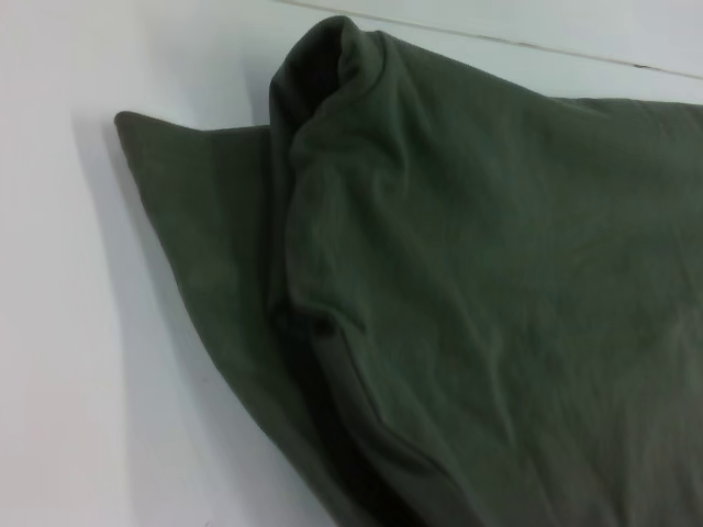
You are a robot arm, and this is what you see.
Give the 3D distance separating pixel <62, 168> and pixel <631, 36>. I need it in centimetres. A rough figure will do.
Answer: 40
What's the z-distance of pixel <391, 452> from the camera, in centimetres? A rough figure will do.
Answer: 24
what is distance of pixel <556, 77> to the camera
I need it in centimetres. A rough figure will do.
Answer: 41
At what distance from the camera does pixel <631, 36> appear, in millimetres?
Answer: 473
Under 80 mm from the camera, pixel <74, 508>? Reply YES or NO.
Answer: NO.
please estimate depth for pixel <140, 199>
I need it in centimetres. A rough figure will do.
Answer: 25
